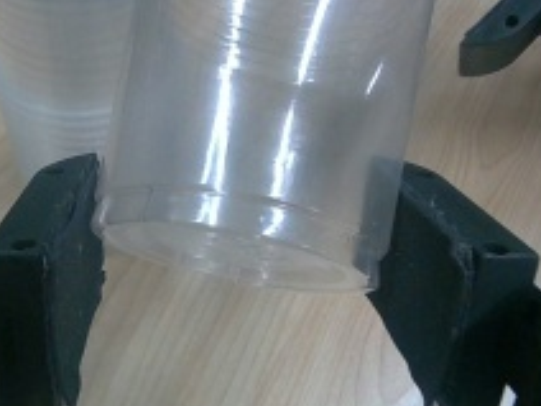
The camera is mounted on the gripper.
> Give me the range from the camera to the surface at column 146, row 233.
about 0.086 m
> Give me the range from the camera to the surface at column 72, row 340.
about 0.081 m
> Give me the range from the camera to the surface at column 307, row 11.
about 0.082 m
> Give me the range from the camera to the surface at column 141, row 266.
about 0.247 m
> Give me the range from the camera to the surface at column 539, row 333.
about 0.076 m
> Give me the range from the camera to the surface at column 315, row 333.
about 0.244 m
